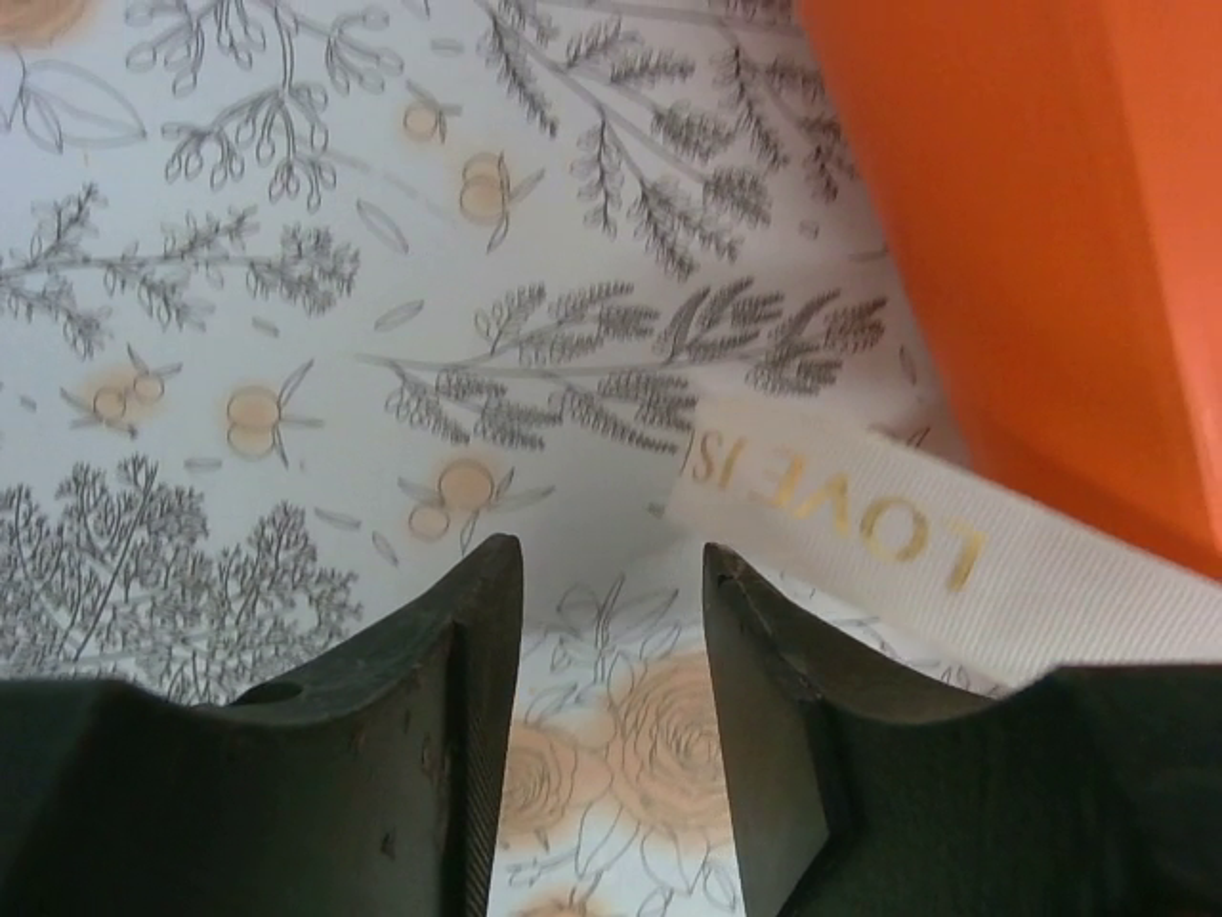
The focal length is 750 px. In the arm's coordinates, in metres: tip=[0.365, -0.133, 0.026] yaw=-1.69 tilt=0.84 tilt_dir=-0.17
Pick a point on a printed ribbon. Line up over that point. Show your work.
Printed ribbon: pixel (961, 562)
Where the gripper would land: (607, 544)
Gap right in the picture ≈ 0.050 m
Gap up in the picture ≈ 0.005 m, after correcting for the viewing angle (in raw pixels, the point is below the landing spot)
Picture right, in the arm's axes = (cos(yaw), sin(yaw)) = (cos(-1.69), sin(-1.69)) = (-0.119, -0.993)
Picture up, in the arm's axes = (-sin(yaw), cos(yaw)) = (0.993, -0.119)
Move = gap right × picture right + gap up × picture up = 0.050 × (-0.119, -0.993) + 0.005 × (0.993, -0.119) = (-0.001, -0.050) m
Goal = tip + move = (0.365, -0.133) + (-0.001, -0.050) = (0.364, -0.183) m
Distance to move = √((-0.001)² + (-0.050)²) = 0.050 m
Already lined up (within 0.02 m)? 0.050 ≥ 0.02, so no
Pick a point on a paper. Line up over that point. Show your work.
Paper: pixel (379, 285)
Where the gripper would land: (607, 544)
Gap right in the picture ≈ -0.049 m
Gap up in the picture ≈ 0.055 m
Picture right, in the arm's axes = (cos(yaw), sin(yaw)) = (cos(-1.69), sin(-1.69)) = (-0.119, -0.993)
Picture up, in the arm's axes = (-sin(yaw), cos(yaw)) = (0.993, -0.119)
Move = gap right × picture right + gap up × picture up = -0.049 × (-0.119, -0.993) + 0.055 × (0.993, -0.119) = (0.060, 0.042) m
Goal = tip + move = (0.365, -0.133) + (0.060, 0.042) = (0.425, -0.091) m
Distance to move = √(0.060² + 0.042²) = 0.073 m
Already lined up (within 0.02 m)? 0.073 ≥ 0.02, so no
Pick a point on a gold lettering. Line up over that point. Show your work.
Gold lettering: pixel (875, 511)
Where the gripper would land: (607, 544)
Gap right in the picture ≈ 0.040 m
Gap up in the picture ≈ 0.012 m
Picture right, in the arm's axes = (cos(yaw), sin(yaw)) = (cos(-1.69), sin(-1.69)) = (-0.119, -0.993)
Picture up, in the arm's axes = (-sin(yaw), cos(yaw)) = (0.993, -0.119)
Move = gap right × picture right + gap up × picture up = 0.040 × (-0.119, -0.993) + 0.012 × (0.993, -0.119) = (0.007, -0.041) m
Goal = tip + move = (0.365, -0.133) + (0.007, -0.041) = (0.372, -0.174) m
Distance to move = √(0.007² + (-0.041)²) = 0.042 m
Already lined up (within 0.02 m)? 0.042 ≥ 0.02, so no
